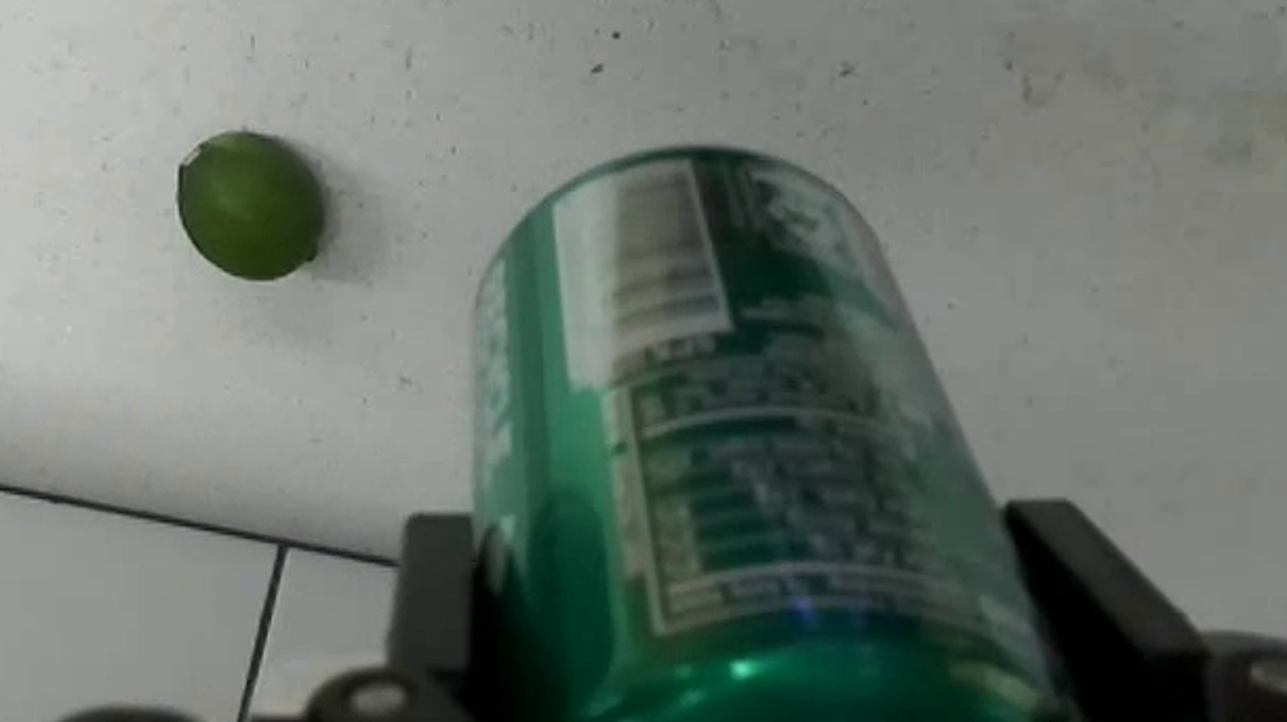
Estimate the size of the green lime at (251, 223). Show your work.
True size: about 6.2 cm
Edge pixels: (251, 131), (251, 278)
Apparent size = 278 - 131 = 147 px
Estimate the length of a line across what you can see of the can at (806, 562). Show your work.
True size: about 5.0 cm
Edge pixels: (508, 679), (989, 492)
Apparent size = sqrt((989 - 508)^2 + (679 - 492)^2) = 516 px
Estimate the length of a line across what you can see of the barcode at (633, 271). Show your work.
True size: about 1.7 cm
Edge pixels: (562, 289), (713, 253)
Apparent size = sqrt((713 - 562)^2 + (289 - 253)^2) = 155 px
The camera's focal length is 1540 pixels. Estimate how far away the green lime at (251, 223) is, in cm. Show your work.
Distance = focal length * true size / apparent size = 1540 * 6.2 / 147 = 65.0 cm
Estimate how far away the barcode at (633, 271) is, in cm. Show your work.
Distance = focal length * true size / apparent size = 1540 * 1.7 / 155 = 16.9 cm
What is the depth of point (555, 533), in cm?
14.7
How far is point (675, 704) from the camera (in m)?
0.125
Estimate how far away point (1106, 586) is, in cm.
14.3
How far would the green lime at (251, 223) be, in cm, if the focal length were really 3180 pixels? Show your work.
Distance = focal length * true size / apparent size = 3180 * 6.2 / 147 = 134.1 cm
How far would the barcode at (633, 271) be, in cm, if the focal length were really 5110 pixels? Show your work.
Distance = focal length * true size / apparent size = 5110 * 1.7 / 155 = 56.0 cm
